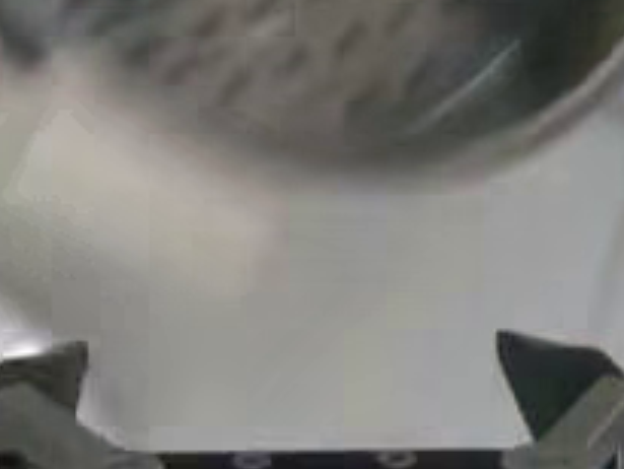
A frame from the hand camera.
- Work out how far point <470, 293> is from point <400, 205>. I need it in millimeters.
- 67 millimeters.
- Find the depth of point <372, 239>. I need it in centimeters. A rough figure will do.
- 55 centimeters.
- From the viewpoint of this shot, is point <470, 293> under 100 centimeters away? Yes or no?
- Yes.
